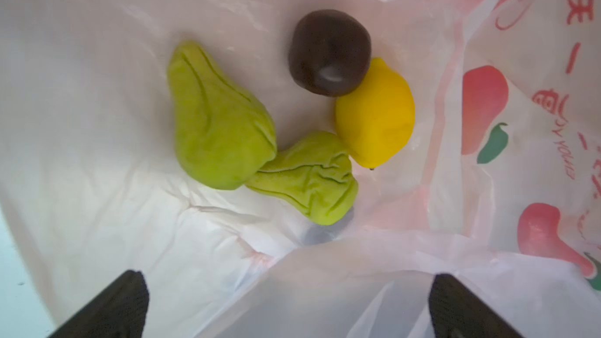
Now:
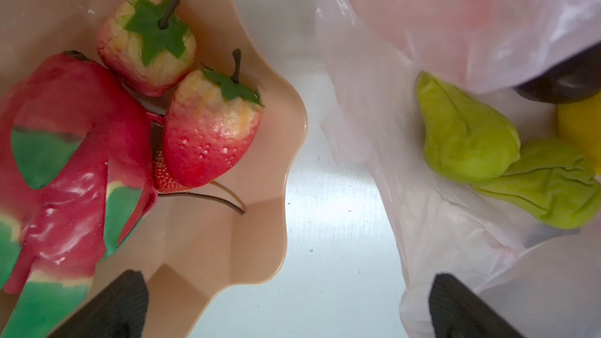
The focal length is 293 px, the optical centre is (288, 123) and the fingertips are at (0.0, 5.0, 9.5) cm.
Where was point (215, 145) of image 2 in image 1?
out of view
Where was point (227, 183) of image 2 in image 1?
out of view
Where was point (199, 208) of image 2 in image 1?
out of view
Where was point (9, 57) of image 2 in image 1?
out of view
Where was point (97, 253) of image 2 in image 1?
out of view
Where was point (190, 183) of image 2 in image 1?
out of view
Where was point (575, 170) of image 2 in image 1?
[331, 168]
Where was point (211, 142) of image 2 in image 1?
out of view
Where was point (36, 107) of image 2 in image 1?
out of view
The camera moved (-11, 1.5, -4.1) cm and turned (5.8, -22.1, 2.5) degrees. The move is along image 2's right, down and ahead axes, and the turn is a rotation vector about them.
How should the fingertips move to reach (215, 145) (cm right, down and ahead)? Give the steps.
In image 1: out of view, so can't triangulate
Estimated depth: about 17.1 cm
Right of the camera = (x - centre x) * depth / focal length = (215 - 288) * 17.1 / 293 = -4.3 cm
Down from the camera = (y - centre y) * depth / focal length = (145 - 123) * 17.1 / 293 = 1.3 cm
Offset = (right, down, depth) - fingertips = (-4.3, 1.3, 17.1) - (0.0, 5.0, 9.5) = (-4.3, -3.7, 7.6) cm
Would closing now pinch that exact spot? no
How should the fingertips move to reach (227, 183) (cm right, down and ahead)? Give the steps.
In image 1: out of view, so can't triangulate
Estimated depth: about 22.8 cm
Right of the camera: about -4.8 cm
Down from the camera: about 4.4 cm
Offset = (right, down, depth) - fingertips = (-4.8, 4.4, 22.8) - (0.0, 5.0, 9.5) = (-4.8, -0.6, 13.3) cm
Would closing now pinch that exact spot? no
